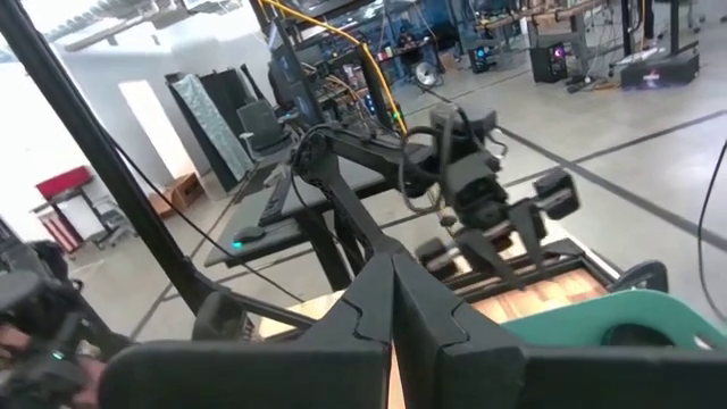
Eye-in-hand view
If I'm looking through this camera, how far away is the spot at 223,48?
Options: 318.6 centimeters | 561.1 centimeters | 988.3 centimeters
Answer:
561.1 centimeters
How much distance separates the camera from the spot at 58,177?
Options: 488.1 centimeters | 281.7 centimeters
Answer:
488.1 centimeters
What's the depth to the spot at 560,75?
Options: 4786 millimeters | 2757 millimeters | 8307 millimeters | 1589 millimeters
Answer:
4786 millimeters
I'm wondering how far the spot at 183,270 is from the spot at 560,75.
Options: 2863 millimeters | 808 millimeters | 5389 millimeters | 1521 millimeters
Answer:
5389 millimeters
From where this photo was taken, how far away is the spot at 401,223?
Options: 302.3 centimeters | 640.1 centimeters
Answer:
302.3 centimeters
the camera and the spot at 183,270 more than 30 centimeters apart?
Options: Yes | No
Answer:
Yes
